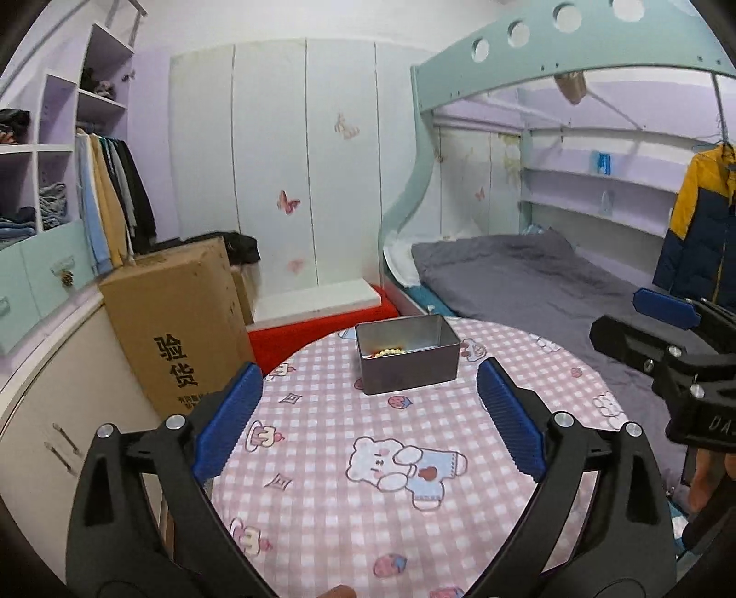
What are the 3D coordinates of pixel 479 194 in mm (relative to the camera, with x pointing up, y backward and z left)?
(586, -1717, -715)

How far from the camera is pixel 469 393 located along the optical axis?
36.5cm

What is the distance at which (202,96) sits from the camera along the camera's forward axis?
3.437ft

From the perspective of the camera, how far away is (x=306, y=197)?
4.673 feet

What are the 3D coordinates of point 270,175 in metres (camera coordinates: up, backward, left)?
(0.551, -1.327, 0.512)

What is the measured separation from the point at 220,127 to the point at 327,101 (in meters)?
0.574

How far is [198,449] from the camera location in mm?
61

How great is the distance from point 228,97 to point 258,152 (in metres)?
0.369

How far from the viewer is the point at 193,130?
1100 mm

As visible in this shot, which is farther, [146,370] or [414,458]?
[146,370]

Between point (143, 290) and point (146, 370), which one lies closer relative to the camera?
point (143, 290)

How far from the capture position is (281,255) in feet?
4.882

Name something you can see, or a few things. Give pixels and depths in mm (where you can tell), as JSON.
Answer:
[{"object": "pink checked cloth", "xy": [350, 514], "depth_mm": 212}, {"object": "low cabinet", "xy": [60, 414]}, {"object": "grey metal tin", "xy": [406, 356], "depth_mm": 366}, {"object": "grey cover", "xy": [542, 276], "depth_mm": 1176}, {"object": "tall cardboard box", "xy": [176, 322], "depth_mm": 743}]

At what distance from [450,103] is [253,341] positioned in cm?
145.1

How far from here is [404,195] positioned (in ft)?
5.119

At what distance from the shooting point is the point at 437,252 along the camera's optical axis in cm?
142.0

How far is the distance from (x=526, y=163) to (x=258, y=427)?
217.4cm

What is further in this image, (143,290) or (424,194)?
(424,194)
